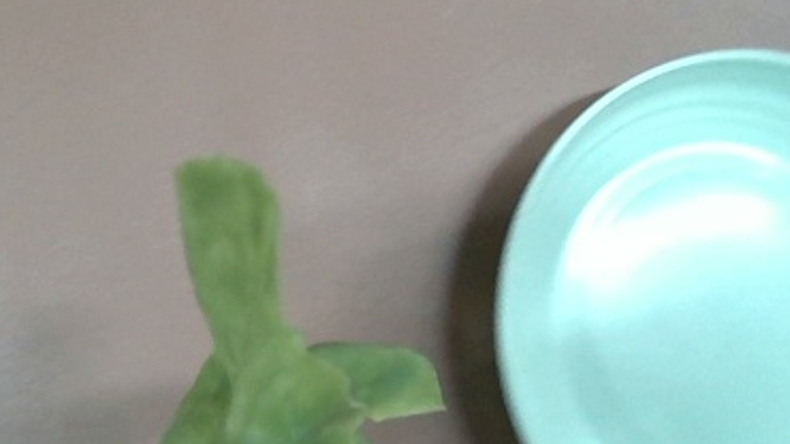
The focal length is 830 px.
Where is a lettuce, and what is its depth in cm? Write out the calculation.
Position in the image: (263, 413)
Edges: (204, 367), (439, 395)
Size in pixels = √((439 - 204)² + (395 - 367)²) = 237 px
Actual size ≈ 4.4 cm
Distance = focal length × actual size / size in pixels = 830 × 4.4 / 237 = 15.4 cm
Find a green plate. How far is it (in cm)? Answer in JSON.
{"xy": [750, 329], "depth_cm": 31.2}
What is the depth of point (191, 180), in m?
0.154
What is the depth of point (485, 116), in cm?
31.4
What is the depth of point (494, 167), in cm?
31.3
